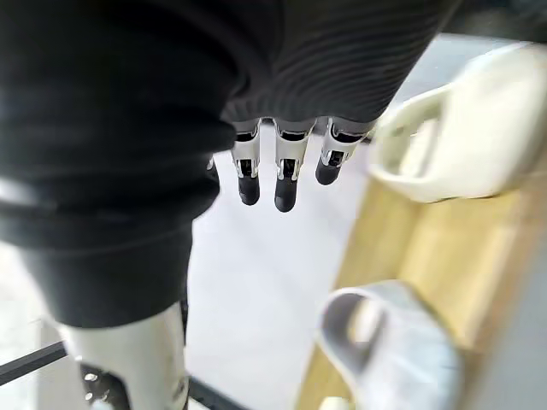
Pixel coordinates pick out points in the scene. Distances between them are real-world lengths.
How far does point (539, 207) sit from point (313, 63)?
0.688 ft

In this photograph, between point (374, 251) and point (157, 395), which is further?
point (374, 251)

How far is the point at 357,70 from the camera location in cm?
6.2

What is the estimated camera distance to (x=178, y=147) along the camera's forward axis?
0.048 m

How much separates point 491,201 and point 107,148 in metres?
0.249

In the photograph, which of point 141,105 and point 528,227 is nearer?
point 141,105

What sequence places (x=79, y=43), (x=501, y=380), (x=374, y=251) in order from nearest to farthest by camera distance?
1. (x=79, y=43)
2. (x=501, y=380)
3. (x=374, y=251)

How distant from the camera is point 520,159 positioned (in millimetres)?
163

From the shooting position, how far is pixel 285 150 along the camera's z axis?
0.444 ft

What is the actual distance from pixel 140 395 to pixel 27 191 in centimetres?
5.3

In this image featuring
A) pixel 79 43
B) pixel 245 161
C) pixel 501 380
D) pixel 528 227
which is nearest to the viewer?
pixel 79 43

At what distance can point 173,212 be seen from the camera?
0.174 feet

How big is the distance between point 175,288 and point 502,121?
0.213 metres

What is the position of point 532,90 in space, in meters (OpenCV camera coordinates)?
(0.154, -0.073, 0.144)

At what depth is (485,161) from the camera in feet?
0.580

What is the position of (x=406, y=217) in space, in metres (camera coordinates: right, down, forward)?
(0.182, 0.002, 0.334)

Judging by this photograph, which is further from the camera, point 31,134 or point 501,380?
point 501,380

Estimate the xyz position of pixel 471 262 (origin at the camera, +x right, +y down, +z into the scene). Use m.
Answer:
(0.156, 0.036, 0.195)

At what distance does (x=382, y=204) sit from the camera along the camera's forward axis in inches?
13.99

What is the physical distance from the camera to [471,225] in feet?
0.686

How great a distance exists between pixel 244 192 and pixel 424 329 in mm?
142

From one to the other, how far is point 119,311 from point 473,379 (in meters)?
0.245

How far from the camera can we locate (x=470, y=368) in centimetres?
18.4
